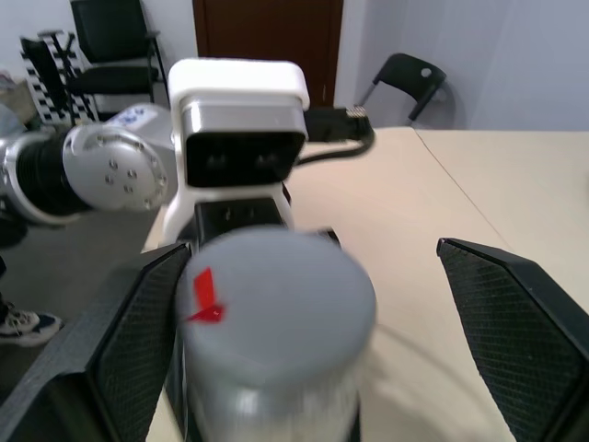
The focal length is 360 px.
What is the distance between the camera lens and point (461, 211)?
0.474m

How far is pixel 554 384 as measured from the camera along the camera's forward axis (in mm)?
61

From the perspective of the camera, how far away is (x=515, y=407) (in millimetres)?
70

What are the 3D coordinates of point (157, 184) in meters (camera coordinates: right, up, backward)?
(-0.079, 0.020, -0.222)

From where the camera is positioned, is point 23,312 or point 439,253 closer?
point 439,253

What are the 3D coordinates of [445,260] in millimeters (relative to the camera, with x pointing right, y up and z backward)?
(43, -11, -98)

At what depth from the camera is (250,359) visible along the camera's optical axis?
0.227ft

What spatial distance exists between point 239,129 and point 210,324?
65 millimetres

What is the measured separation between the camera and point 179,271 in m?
0.089

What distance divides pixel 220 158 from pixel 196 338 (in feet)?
0.240

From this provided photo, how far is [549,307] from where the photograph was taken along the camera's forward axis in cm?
6.4

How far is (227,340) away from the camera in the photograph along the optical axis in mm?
72

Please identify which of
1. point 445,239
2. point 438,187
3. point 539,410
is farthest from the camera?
point 438,187

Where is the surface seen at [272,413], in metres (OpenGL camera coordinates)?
(-0.003, -0.038, -0.070)

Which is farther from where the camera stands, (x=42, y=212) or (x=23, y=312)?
(x=23, y=312)

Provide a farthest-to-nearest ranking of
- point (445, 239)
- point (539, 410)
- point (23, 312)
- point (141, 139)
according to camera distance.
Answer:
point (23, 312), point (141, 139), point (445, 239), point (539, 410)

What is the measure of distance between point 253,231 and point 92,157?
0.541 ft

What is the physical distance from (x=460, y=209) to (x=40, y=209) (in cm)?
45.7

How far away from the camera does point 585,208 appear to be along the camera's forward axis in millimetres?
489

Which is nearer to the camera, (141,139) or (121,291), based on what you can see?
(121,291)

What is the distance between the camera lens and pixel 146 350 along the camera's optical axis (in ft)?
0.227

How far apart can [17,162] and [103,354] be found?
0.238 m
